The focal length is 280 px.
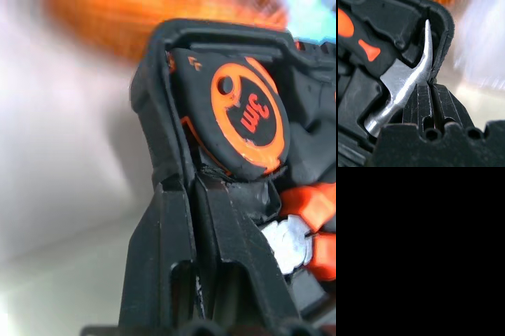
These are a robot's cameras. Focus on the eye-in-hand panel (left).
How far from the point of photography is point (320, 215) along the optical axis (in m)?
0.114

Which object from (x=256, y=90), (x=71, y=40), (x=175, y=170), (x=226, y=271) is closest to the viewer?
(x=226, y=271)

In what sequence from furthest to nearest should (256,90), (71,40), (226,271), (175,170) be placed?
(71,40) → (256,90) → (175,170) → (226,271)

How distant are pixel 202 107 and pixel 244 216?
4.2 centimetres

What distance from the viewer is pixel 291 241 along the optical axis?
0.354ft

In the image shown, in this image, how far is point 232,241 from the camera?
64mm

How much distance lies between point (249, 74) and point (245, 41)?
0.018m

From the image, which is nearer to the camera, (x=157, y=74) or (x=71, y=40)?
(x=157, y=74)

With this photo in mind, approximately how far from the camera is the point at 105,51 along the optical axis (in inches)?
8.00

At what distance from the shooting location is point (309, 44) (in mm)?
148

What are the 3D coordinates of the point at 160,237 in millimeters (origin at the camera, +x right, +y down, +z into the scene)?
(-2, 16, 65)

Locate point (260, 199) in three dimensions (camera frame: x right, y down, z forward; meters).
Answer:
(0.035, 0.012, 0.106)

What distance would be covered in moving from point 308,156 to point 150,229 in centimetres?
8.8

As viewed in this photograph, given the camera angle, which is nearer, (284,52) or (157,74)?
(157,74)

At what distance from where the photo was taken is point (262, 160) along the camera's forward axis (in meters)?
0.104

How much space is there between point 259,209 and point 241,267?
50 mm

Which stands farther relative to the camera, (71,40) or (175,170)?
(71,40)

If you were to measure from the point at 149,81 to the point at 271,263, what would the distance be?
7.0 centimetres

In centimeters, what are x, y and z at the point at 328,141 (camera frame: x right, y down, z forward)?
(7.7, -1.3, 13.3)

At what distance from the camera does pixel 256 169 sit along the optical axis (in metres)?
0.101

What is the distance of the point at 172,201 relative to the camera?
0.077 meters

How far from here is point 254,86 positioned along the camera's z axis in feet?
0.385

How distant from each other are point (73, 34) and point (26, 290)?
0.169 m
